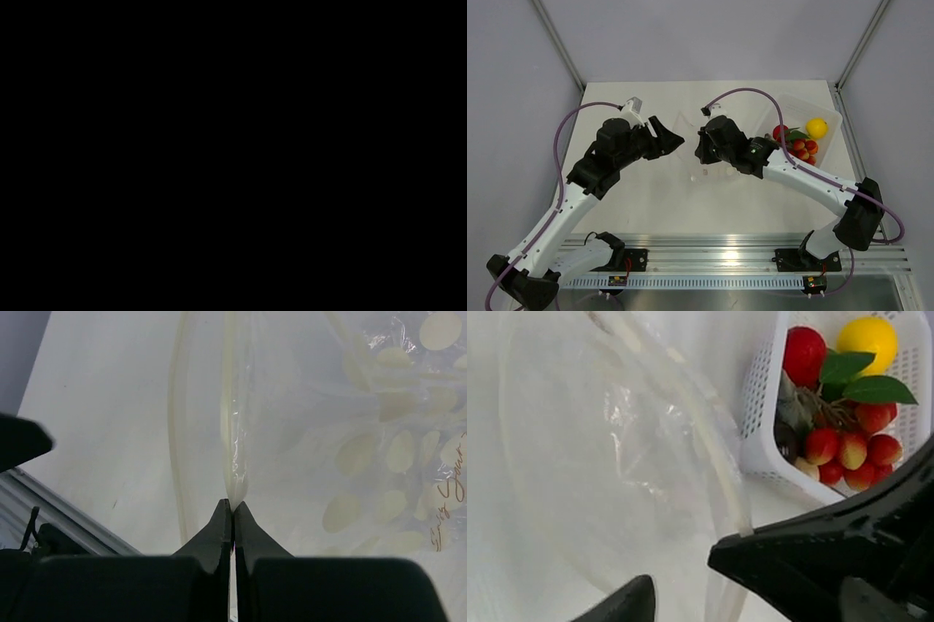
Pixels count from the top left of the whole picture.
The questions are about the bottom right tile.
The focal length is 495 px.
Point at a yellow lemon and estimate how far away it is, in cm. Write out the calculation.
Position in the image: (867, 341)
Opposite edges: (851, 321), (888, 368)
Apparent span = √((888 - 851)² + (368 - 321)²) = 60 px
Physical span ≈ 7.8 cm
Distance from the camera = focal length × physical span / apparent span = 495 × 7.8 / 60 = 64.3 cm
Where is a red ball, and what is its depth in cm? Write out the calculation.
Position in the image: (804, 350)
Opposite edges: (800, 386), (809, 328)
Apparent span = √((809 - 800)² + (386 - 328)²) = 59 px
Physical span ≈ 6.5 cm
Distance from the camera = focal length × physical span / apparent span = 495 × 6.5 / 59 = 54.5 cm
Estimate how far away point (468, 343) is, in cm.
37.7
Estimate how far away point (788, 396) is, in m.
0.549
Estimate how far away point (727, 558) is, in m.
0.235
